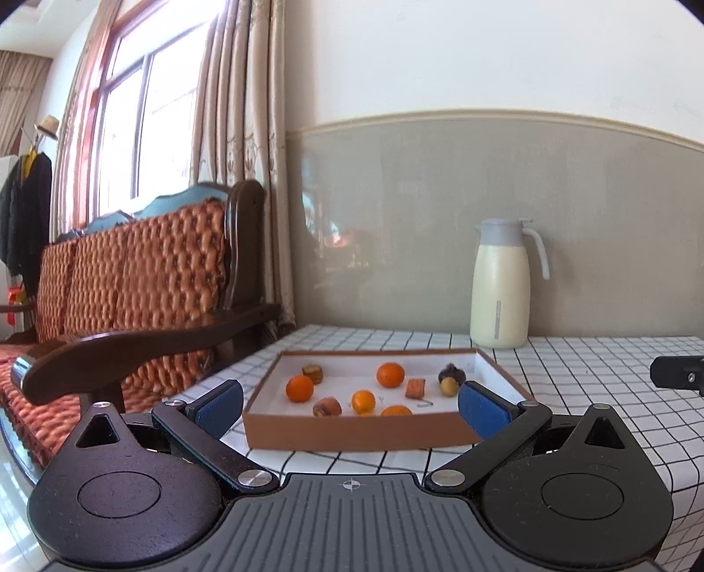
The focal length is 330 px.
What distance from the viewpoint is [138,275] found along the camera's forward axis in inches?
35.34

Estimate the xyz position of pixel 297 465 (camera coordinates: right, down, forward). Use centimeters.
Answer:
(-5.8, 17.3, 32.1)

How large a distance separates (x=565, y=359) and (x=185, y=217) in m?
1.02

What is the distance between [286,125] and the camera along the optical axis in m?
0.91

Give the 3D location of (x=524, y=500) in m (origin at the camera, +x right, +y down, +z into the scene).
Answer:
(0.034, 0.038, 0.049)

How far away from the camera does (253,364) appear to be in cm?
60.9

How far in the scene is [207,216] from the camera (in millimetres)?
813

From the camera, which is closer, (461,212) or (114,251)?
(461,212)

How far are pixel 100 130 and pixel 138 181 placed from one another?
2.416 feet

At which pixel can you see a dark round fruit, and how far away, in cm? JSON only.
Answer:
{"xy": [452, 374], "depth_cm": 48.8}

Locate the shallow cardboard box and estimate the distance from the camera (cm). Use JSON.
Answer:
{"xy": [352, 433], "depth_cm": 33.8}

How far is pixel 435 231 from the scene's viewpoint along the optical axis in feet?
2.65

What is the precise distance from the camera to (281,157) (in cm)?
86.0

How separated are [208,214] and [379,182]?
467mm

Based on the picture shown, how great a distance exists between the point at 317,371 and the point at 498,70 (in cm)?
89.9

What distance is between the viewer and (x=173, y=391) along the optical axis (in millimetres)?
803

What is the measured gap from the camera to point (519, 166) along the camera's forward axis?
2.307 feet

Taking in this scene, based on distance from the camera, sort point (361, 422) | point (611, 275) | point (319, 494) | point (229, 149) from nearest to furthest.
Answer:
1. point (319, 494)
2. point (361, 422)
3. point (611, 275)
4. point (229, 149)

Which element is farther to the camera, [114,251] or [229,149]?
[114,251]
